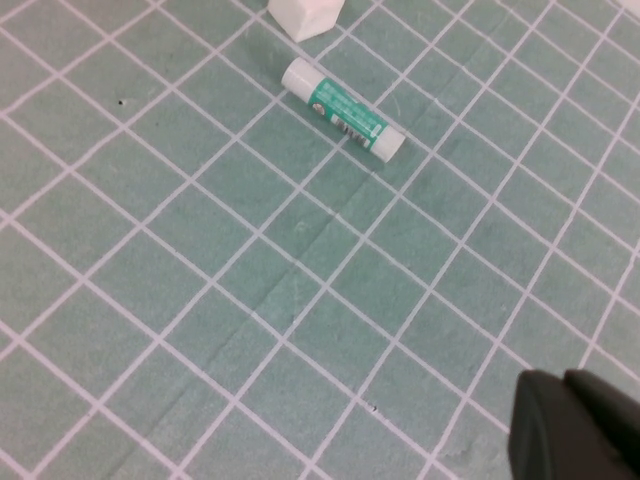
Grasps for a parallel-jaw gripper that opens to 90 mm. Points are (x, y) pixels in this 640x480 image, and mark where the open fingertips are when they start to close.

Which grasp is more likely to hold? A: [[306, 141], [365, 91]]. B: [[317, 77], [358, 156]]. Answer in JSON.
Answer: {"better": "A", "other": "finger_hits_object"}

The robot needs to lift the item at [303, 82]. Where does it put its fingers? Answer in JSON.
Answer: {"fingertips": [[310, 145], [362, 89]]}

